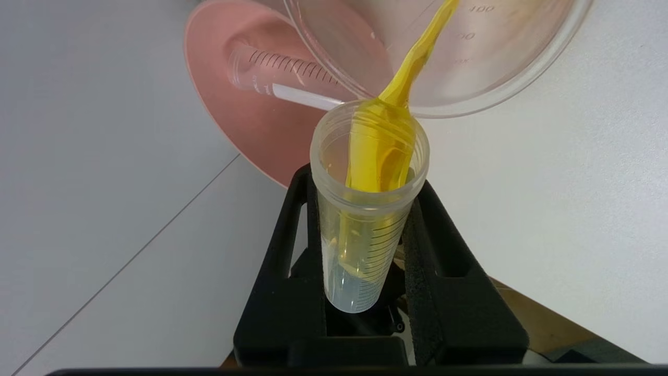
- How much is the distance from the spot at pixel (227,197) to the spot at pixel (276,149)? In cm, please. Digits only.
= 20.1
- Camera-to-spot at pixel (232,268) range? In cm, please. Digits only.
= 54.7
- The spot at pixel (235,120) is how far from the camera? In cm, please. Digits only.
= 27.0
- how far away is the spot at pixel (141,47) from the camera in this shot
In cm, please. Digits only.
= 26.1
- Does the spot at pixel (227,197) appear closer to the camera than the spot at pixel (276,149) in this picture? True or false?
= false
